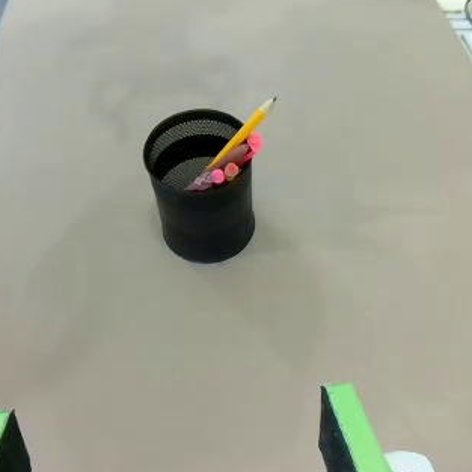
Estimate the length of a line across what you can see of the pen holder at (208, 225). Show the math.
Physical size ≈ 12.5 cm
Edge pixels: (184, 111), (221, 259)
Size in the image = √((221 - 184)² + (259 - 111)²) = 153 px
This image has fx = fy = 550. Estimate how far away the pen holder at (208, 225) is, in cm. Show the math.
Distance = focal length · physical size / size in the image = 550 · 12.5 / 153 = 44.9 cm
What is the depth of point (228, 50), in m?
0.60
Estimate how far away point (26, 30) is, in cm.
68.7
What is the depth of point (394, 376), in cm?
38.6
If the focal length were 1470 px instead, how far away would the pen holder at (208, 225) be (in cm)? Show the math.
Distance = focal length · physical size / size in the image = 1470 · 12.5 / 153 = 120.1 cm
